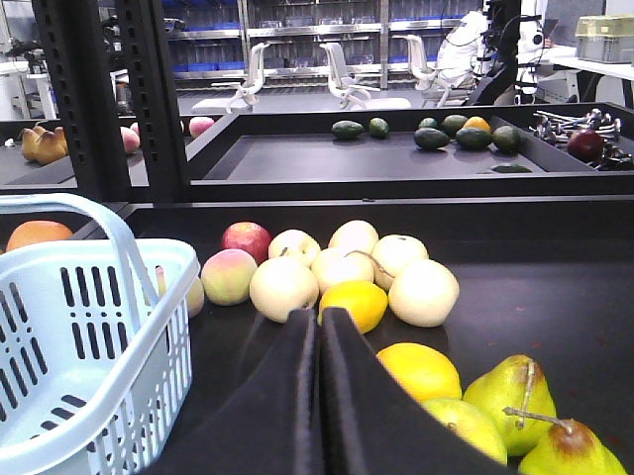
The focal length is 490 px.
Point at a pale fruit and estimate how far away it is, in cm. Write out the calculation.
Position in the image: (284, 286)
Opposite edges: (253, 303), (310, 272)
Span in pixels = √((310 - 253)² + (303 - 272)²) = 65 px
True span ≈ 8.0 cm
Depth = focal length × true span / span in pixels = 490 × 8.0 / 65 = 60.3 cm
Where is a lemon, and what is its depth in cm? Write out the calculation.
Position in the image: (362, 297)
Opposite edges: (323, 295), (384, 312)
Span in pixels = √((384 - 323)² + (312 - 295)²) = 63 px
True span ≈ 7.5 cm
Depth = focal length × true span / span in pixels = 490 × 7.5 / 63 = 58.3 cm
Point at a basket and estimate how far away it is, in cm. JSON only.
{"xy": [95, 358], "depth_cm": 53.5}
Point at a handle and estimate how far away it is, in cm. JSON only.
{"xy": [120, 235], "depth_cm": 33.2}
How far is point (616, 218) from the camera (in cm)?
77.5
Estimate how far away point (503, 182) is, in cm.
87.9
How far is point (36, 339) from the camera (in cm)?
50.6
